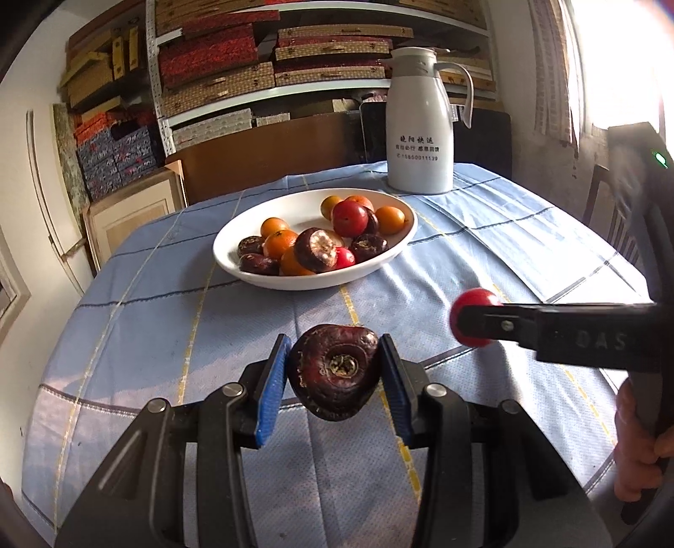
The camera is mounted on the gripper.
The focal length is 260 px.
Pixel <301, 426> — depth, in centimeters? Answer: about 15.1 centimetres
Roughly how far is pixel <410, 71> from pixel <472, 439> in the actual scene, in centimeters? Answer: about 52.5 centimetres
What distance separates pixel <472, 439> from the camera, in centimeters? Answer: about 6.1 centimetres
